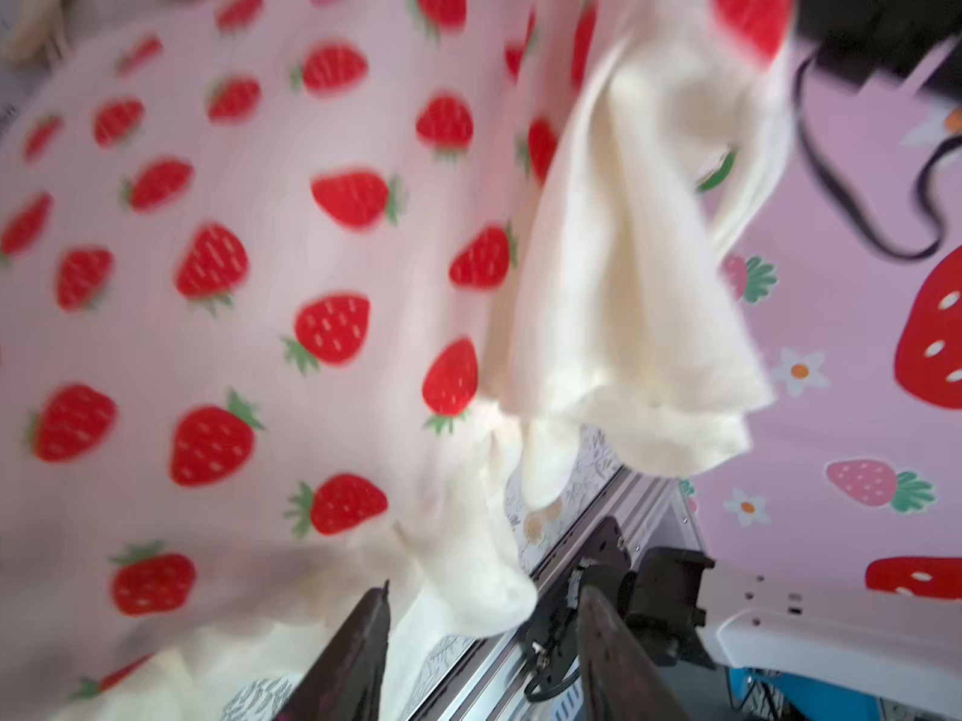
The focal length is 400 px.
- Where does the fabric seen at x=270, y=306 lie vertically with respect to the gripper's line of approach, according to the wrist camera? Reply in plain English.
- On the wrist cam picture, the fabric seen at x=270, y=306 is away from where the fingers aim, vertically, by 0.052 meters up.
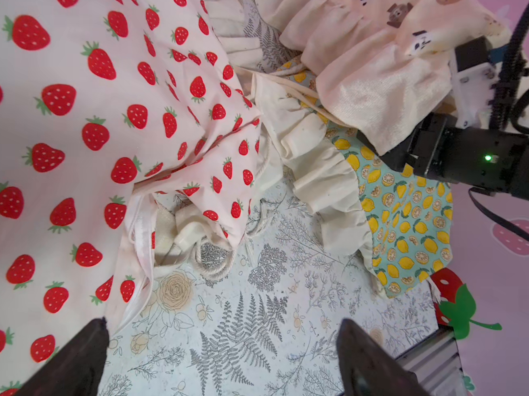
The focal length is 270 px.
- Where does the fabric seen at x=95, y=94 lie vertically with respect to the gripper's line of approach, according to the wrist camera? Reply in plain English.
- On the wrist cam picture, the fabric seen at x=95, y=94 is away from where the fingers aim, vertically, by 0.053 meters up.
